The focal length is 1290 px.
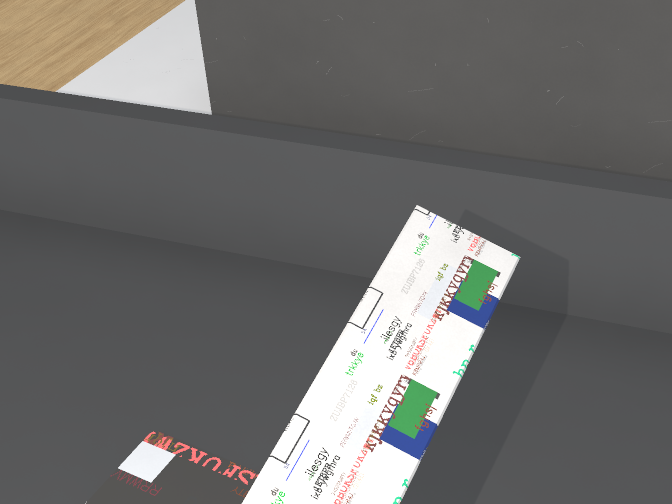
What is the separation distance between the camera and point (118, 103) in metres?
0.622

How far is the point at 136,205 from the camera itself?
64.6 cm

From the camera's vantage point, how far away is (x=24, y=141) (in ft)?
2.123

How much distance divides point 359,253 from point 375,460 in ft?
0.652

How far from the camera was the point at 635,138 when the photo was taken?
2.157 ft

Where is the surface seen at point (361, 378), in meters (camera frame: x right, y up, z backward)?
(0.009, -0.043, -0.443)

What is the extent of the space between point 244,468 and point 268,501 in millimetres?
121

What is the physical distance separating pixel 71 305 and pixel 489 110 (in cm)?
23.7

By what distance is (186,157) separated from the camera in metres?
0.614

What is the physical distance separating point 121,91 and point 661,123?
0.322 m

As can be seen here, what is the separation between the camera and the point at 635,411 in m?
0.538

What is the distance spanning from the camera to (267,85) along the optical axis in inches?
28.32

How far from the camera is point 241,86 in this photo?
0.726 metres

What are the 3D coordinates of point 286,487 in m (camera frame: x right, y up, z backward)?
(-0.016, -0.075, -0.412)

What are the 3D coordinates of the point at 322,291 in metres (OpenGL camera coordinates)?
(-0.006, -0.019, -0.613)

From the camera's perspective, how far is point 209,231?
63.9 cm
